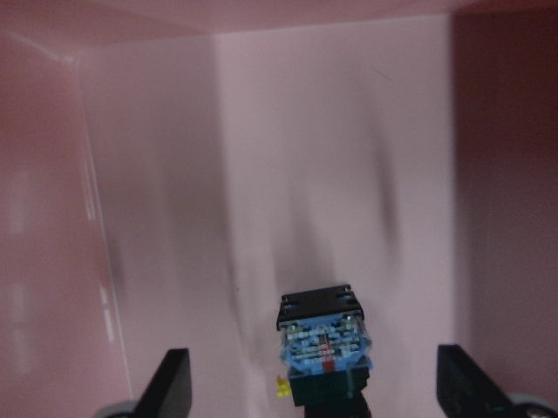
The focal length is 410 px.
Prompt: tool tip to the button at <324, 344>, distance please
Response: It measures 0.3 inches.

